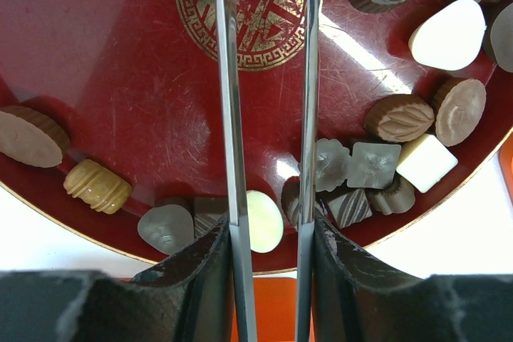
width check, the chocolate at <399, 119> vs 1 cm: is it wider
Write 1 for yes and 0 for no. 1
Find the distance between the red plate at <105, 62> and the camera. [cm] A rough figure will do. 15
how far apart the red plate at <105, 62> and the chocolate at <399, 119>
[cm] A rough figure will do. 15
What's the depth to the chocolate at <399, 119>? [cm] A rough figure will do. 16
